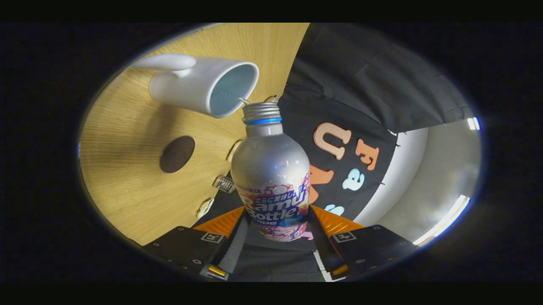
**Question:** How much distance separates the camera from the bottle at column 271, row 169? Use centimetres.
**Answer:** It's roughly 9.0 cm from the lens.

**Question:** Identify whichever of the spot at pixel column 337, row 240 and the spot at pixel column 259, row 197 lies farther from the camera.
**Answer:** The spot at pixel column 259, row 197 is deeper.

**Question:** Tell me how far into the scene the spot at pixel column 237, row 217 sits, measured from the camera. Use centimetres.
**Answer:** Estimated at 11.3 cm.

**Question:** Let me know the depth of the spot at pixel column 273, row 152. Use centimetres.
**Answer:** 9.3 cm, roughly.

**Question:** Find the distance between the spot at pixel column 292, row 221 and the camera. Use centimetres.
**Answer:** 11.4 cm from the camera.

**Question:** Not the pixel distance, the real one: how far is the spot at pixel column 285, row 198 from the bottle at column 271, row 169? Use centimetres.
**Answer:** Estimated: 3.0 cm.

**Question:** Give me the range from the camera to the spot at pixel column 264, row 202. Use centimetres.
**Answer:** 10.0 cm or so.

